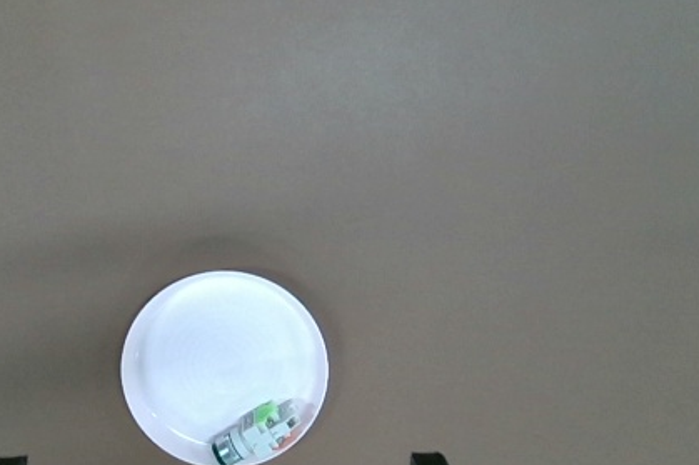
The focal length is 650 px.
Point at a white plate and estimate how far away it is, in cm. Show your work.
Pixel: (222, 342)
Opposite edges: (127, 399), (319, 330)
Size in pixels = √((319 − 127)² + (399 − 330)²) = 204 px
Real size ≈ 18.2 cm
Distance from the camera = focal length × real size / size in pixels = 650 × 18.2 / 204 = 58.0 cm
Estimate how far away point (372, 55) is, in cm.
55.3
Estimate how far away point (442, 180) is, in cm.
57.0
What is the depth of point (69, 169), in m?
0.563
